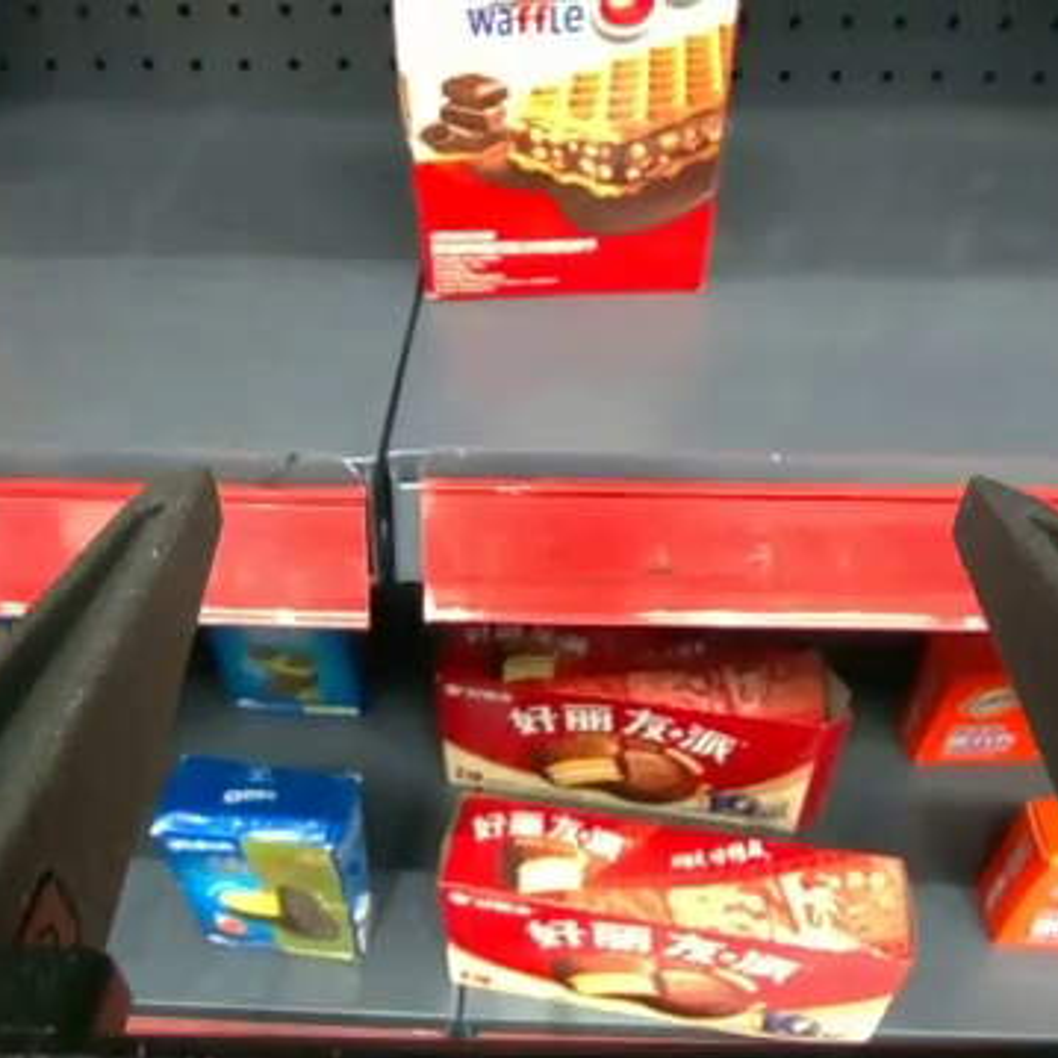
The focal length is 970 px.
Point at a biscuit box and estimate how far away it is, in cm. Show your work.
Position in the image: (702, 929)
Opposite edges: (441, 888), (910, 961)
Size in pixels = √((910 - 441)² + (961 - 888)²) = 475 px
Real size ≈ 21.9 cm
Distance = focal length × real size / size in pixels = 970 × 21.9 / 475 = 44.7 cm
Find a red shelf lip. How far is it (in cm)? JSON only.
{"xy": [552, 549], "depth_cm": 25.1}
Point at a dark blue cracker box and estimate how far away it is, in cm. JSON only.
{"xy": [257, 835], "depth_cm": 46.7}
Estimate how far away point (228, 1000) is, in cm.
52.4
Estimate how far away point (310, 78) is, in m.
0.44
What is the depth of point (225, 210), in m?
0.37
